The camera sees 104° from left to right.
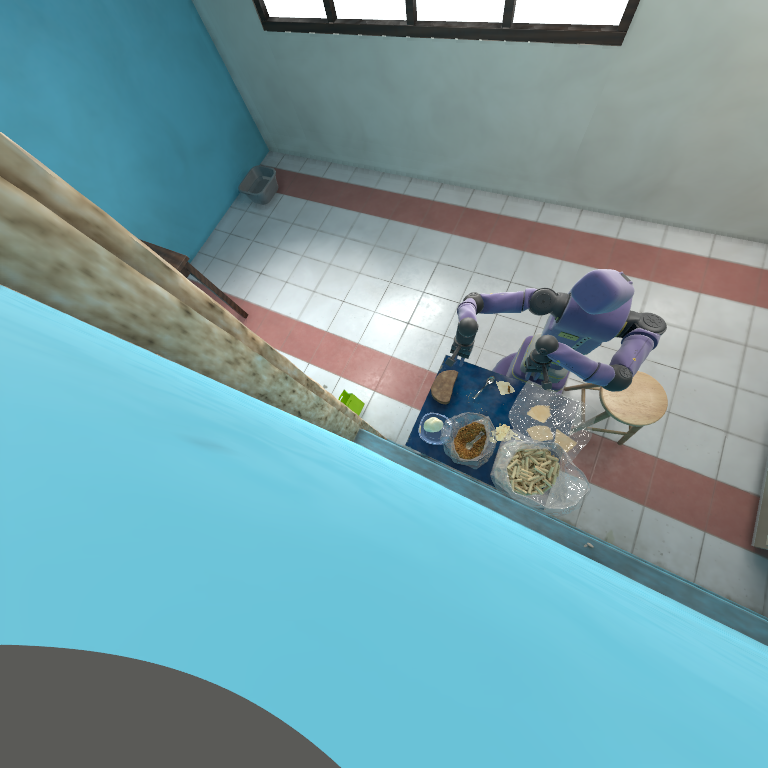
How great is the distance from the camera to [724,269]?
205.2 centimetres

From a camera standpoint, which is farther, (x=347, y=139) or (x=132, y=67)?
(x=347, y=139)

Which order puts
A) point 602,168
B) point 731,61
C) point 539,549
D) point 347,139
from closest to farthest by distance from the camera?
point 539,549, point 731,61, point 602,168, point 347,139

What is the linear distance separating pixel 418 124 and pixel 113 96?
7.119 ft

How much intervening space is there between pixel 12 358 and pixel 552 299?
121.6 centimetres

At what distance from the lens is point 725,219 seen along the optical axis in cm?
203.1

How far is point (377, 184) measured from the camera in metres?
2.862

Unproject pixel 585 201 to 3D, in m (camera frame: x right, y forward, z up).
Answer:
(1.561, 2.323, 1.413)

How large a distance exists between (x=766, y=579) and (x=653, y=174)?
2.437m

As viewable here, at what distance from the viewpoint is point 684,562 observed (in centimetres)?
161.9

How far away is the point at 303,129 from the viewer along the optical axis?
2.860 m

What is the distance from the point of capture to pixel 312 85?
244.5 cm

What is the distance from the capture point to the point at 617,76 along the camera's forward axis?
5.440 feet

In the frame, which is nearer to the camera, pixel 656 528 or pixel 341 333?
pixel 656 528

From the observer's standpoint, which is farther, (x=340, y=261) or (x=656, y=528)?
(x=340, y=261)

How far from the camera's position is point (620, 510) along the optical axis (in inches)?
68.52

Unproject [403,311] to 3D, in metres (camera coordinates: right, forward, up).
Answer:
(0.156, 2.392, 0.578)

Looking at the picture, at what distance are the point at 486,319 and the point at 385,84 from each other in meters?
1.875

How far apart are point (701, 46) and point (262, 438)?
264.9 cm

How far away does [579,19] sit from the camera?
1579mm

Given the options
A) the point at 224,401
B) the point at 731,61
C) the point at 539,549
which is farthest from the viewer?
the point at 731,61

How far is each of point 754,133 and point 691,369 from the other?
1.296 metres

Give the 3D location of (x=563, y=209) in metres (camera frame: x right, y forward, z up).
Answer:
(1.447, 2.419, 1.407)
